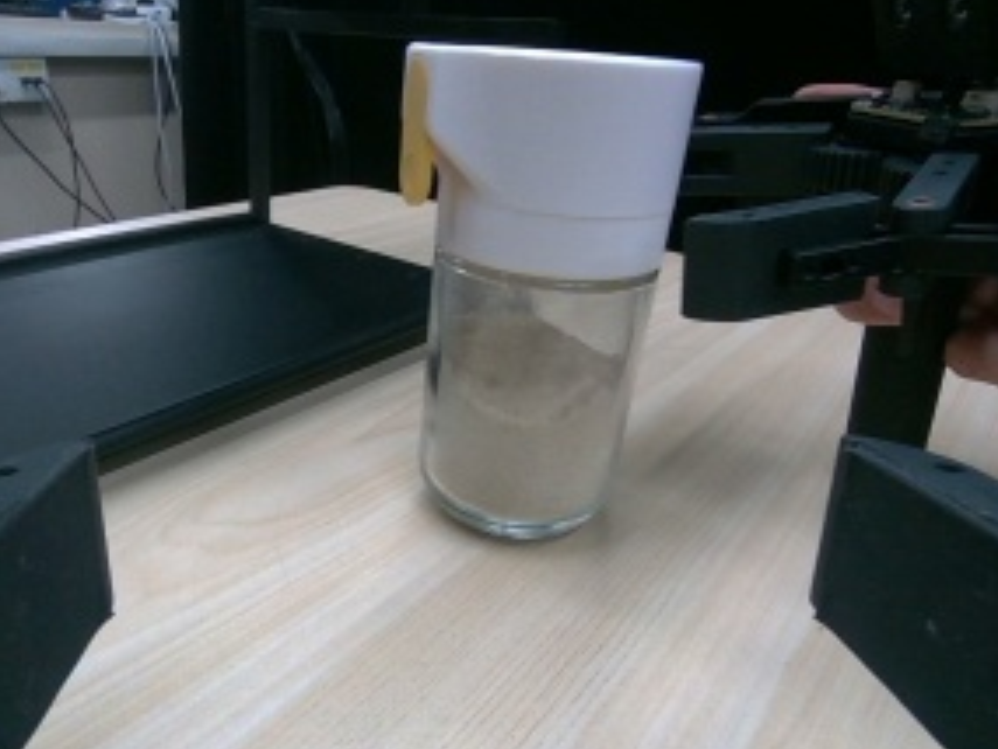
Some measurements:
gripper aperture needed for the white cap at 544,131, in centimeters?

7.3 centimeters

